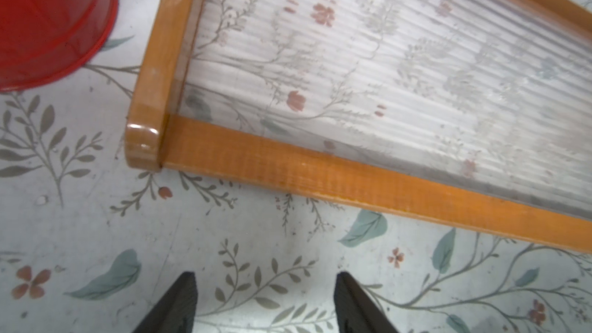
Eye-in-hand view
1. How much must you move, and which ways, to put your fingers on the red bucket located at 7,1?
That's 3.0 inches left, 3.6 inches up and 0.9 inches forward.
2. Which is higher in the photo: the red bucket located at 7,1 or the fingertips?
The red bucket located at 7,1 is higher in the photo.
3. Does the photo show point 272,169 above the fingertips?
Yes.
